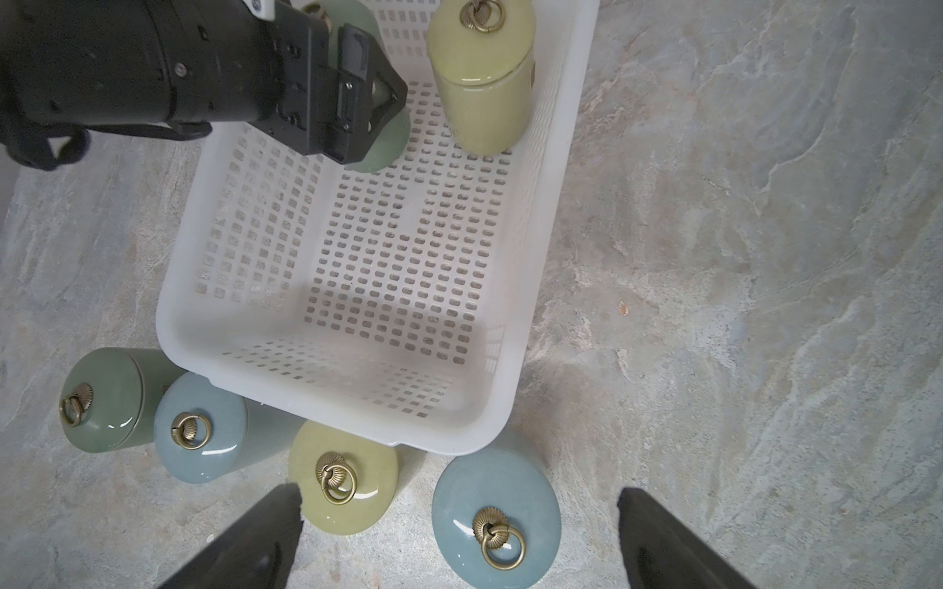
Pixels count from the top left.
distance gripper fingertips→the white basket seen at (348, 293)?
Approx. 10.7 in.
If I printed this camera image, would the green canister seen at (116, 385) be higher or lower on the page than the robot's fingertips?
Higher.
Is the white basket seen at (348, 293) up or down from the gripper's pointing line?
Down.
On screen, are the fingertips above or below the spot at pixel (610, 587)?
Above.
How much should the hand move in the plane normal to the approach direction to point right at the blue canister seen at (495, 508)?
0.9 in right, 4.0 in down.
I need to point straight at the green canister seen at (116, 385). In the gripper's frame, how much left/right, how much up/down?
10.9 in left, 3.2 in down.
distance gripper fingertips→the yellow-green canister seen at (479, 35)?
Approx. 10.5 in.
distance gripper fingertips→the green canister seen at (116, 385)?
Approx. 12.7 in.
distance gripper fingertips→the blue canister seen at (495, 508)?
Approx. 4.8 in.
